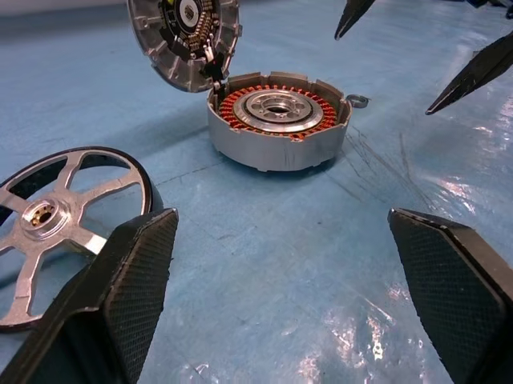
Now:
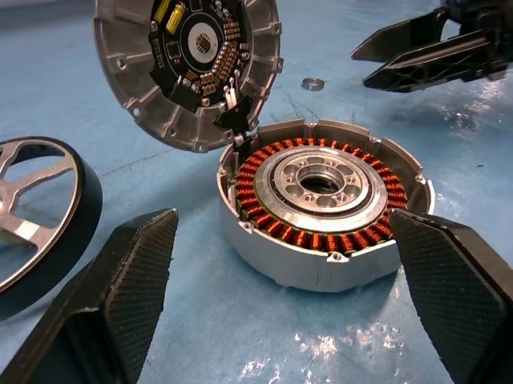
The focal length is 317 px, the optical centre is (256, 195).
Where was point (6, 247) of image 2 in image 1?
[66, 256]
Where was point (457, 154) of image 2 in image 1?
[511, 179]
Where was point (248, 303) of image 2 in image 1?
[310, 329]
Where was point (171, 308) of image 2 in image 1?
[234, 329]
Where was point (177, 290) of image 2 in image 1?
[238, 310]
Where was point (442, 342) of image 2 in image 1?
on the gripper
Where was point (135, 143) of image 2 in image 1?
[184, 153]
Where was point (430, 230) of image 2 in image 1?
on the gripper
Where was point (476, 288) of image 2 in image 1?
on the gripper
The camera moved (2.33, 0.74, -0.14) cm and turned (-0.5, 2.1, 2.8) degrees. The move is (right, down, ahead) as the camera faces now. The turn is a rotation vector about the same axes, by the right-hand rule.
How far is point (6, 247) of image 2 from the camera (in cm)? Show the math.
Same point in image 1: (66, 256)
Lens distortion: small
With the camera's turn undone = (66, 256) rotated by (0.5, -2.1, -2.8) degrees = (53, 264)
Disparity in x = 53 − 6 = 47 px
Pixels from centre = 53 − 256 = -203 px
Depth = (focal length × move right − pixels from centre × move ahead) / disparity = (317 × 2.33 − (-203) × (-0.14)) / 47 = (738.61 − 28.42) / 47 = 710.19 / 47 = 15.1 cm
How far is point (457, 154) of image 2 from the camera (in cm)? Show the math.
Same point in image 1: (511, 179)
Lens distortion: too large to triangulate
Depth ≈ 21.2 cm
